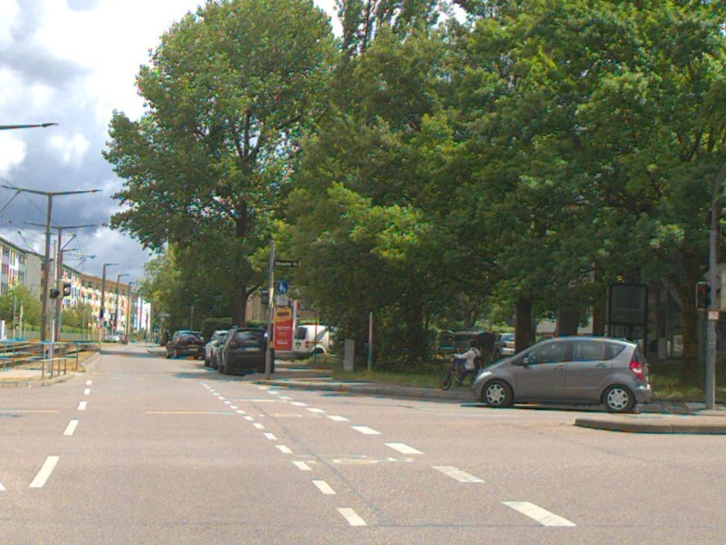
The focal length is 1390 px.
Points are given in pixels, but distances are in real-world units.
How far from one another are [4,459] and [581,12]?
25.2 meters

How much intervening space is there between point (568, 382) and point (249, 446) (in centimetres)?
1471

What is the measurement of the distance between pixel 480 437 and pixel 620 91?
1738cm

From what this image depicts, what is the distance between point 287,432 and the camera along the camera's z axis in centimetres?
1957

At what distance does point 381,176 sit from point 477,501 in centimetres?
3788

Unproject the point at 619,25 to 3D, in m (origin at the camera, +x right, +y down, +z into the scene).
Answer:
(6.36, -5.86, 35.52)

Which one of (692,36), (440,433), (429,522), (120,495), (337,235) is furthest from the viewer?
(337,235)

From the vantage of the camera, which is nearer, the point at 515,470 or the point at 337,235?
the point at 515,470

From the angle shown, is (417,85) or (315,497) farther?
(417,85)

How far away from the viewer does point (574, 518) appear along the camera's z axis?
1089cm

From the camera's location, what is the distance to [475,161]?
44.3 m

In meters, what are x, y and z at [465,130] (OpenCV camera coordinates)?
(3.34, -4.42, 46.18)

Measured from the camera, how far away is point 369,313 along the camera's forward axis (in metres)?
48.4

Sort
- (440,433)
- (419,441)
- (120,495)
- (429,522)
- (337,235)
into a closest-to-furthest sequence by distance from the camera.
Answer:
1. (429,522)
2. (120,495)
3. (419,441)
4. (440,433)
5. (337,235)

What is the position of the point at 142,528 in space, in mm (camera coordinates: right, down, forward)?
(-1587, 1755, 9925)

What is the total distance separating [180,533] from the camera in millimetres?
9702

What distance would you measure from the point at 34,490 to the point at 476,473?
4619 mm

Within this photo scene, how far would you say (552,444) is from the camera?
718 inches

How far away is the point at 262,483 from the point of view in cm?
1297

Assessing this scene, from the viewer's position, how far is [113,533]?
379 inches

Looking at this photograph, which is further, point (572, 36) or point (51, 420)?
point (572, 36)

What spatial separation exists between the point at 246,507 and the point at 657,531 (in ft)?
10.5

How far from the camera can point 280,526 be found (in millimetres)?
10190
